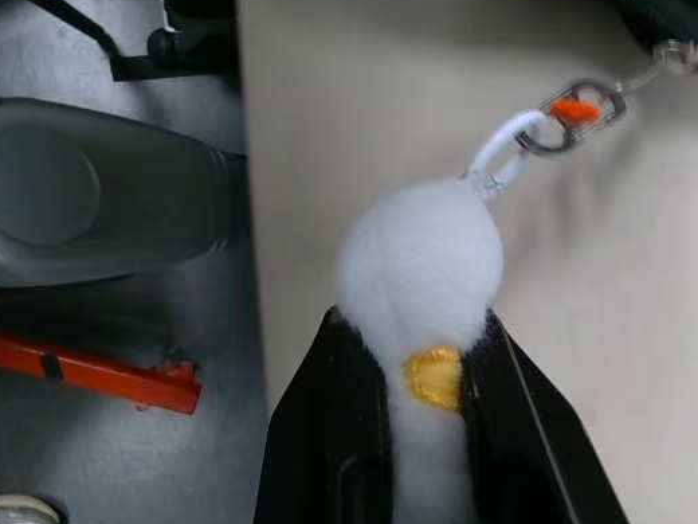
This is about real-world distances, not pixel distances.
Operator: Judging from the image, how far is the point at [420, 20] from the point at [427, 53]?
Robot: Approx. 0.9 centimetres
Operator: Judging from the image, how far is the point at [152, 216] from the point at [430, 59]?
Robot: Approx. 21.1 centimetres
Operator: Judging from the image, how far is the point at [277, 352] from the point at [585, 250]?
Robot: Approx. 9.3 centimetres
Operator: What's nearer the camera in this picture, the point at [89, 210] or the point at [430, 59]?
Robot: The point at [430, 59]
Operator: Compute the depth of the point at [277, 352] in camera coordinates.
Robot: Approx. 14.9 centimetres
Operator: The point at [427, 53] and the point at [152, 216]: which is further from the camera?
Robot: The point at [152, 216]
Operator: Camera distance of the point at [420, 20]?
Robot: Approx. 14.1 centimetres
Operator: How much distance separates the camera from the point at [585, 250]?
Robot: Approx. 15.2 centimetres
